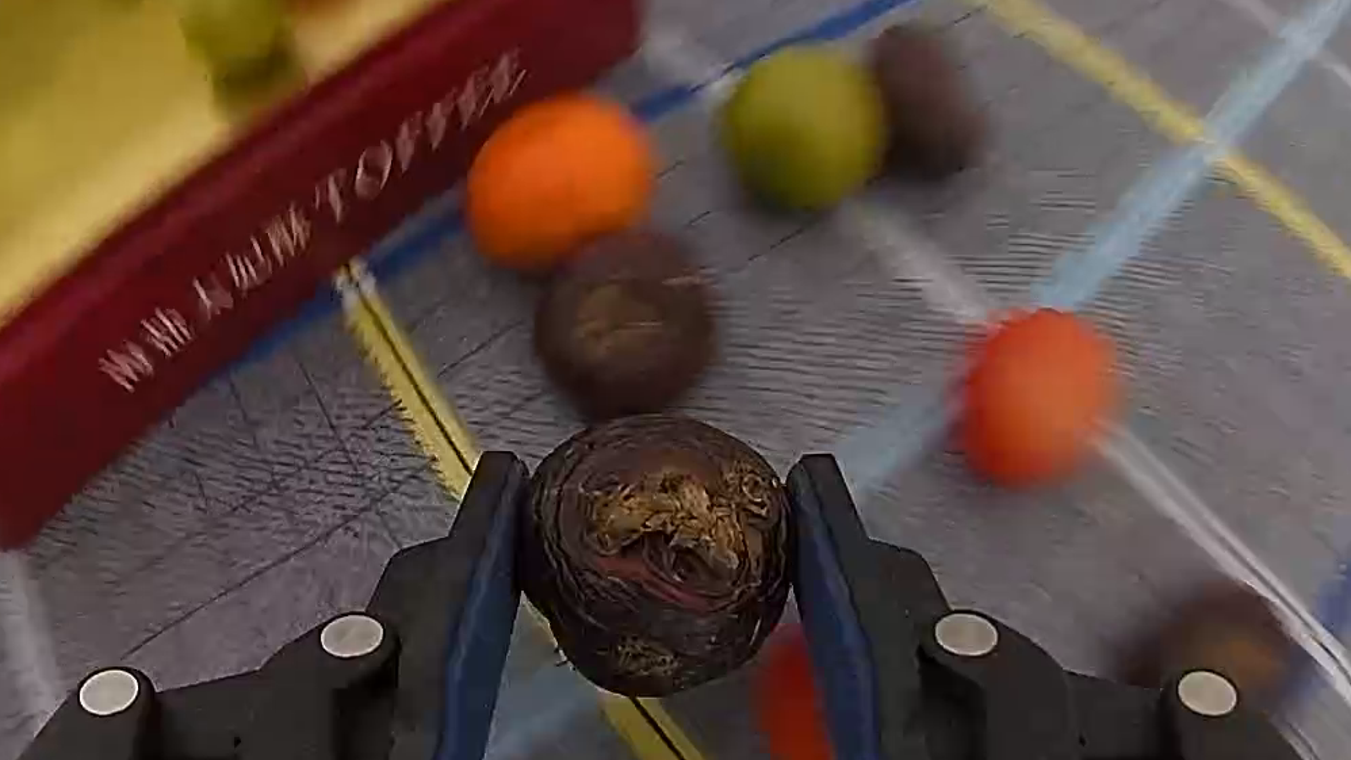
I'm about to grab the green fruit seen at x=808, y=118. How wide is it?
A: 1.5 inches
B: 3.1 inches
A: 1.5 inches
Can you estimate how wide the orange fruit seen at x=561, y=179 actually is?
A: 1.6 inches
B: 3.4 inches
A: 1.6 inches
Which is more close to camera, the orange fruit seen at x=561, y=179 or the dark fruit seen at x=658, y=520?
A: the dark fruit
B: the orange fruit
A: the dark fruit
